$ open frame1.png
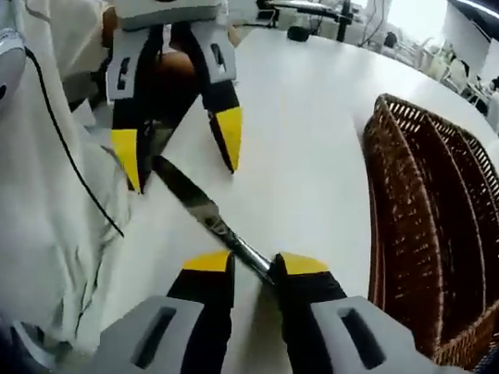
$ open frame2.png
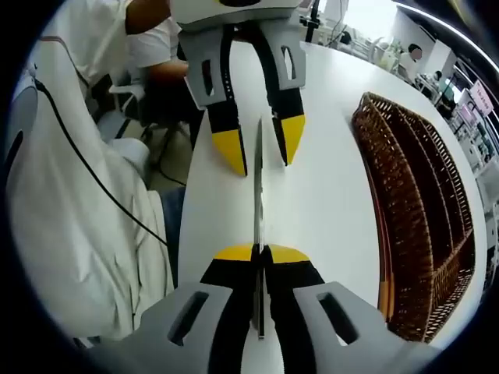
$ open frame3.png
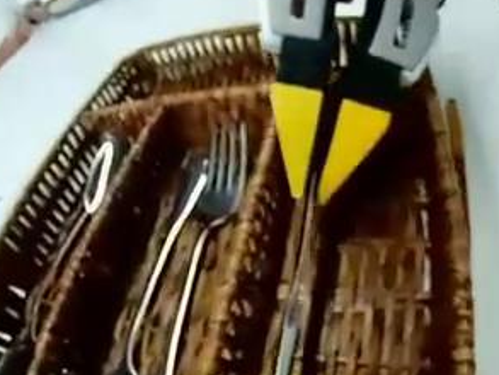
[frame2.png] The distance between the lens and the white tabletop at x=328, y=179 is 161 millimetres.
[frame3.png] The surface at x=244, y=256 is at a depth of 144 millimetres.
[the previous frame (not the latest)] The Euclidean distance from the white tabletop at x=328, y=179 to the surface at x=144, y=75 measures 711 millimetres.
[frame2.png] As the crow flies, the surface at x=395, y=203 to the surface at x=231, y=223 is 166 millimetres.
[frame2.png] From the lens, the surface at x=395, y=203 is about 127 millimetres away.
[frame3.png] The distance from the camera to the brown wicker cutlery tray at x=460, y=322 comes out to 94 millimetres.
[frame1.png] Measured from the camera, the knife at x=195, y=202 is 150 millimetres away.
